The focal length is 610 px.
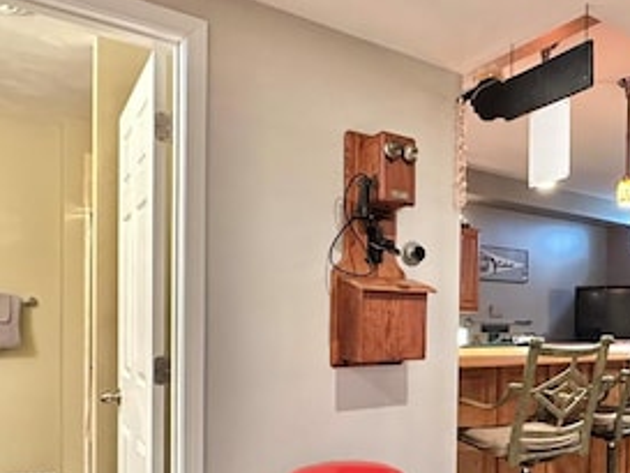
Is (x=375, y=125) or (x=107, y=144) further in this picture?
(x=107, y=144)

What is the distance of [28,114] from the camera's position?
407cm

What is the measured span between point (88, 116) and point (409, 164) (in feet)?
8.43

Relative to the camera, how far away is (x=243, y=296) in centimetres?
196

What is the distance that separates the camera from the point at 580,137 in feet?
14.7

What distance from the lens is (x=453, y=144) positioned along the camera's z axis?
2.39 metres

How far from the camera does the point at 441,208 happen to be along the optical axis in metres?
2.33

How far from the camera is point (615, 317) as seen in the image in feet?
21.2

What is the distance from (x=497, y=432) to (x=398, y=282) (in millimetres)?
944

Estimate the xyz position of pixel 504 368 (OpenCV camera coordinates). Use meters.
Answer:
(0.98, 0.67, 2.94)

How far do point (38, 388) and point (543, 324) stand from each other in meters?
5.25

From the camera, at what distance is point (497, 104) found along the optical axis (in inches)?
101

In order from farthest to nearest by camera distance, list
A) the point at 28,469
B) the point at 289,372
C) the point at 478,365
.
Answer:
the point at 28,469 → the point at 478,365 → the point at 289,372

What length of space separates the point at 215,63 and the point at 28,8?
0.46 metres

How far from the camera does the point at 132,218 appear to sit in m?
2.28

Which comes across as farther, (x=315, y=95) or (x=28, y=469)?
(x=28, y=469)

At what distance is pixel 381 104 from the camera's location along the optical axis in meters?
2.26

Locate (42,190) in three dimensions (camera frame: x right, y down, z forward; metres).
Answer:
(-1.53, -0.22, 4.11)

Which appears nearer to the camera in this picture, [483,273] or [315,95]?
[315,95]

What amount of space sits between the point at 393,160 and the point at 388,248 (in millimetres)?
296

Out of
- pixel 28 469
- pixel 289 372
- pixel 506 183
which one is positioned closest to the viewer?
pixel 289 372

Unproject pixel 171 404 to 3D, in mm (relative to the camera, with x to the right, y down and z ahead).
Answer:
(-401, 508, 1869)

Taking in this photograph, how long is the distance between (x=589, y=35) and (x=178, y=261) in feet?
7.25
